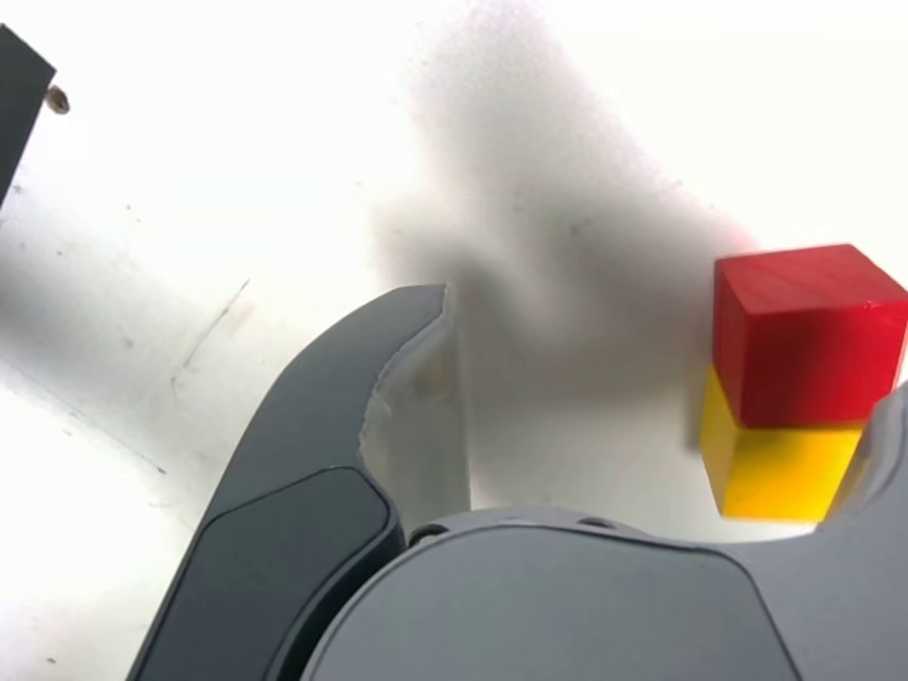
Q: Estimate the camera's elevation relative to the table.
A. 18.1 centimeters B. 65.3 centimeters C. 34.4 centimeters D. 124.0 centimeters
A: A. 18.1 centimeters
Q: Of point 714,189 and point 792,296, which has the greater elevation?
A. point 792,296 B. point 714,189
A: A. point 792,296
